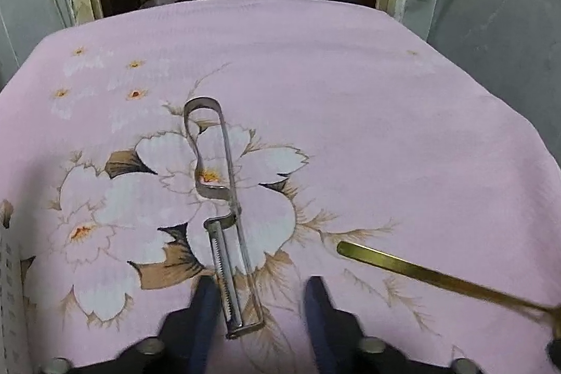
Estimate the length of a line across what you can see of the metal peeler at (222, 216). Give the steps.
Physical span ≈ 1.6 cm
Endpoints: (207, 219), (240, 213)
Span in pixels = √((240 − 207)² + (219 − 213)²) = 34 px
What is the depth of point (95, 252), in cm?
13.5
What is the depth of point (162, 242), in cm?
14.0
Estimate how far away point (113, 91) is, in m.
0.211
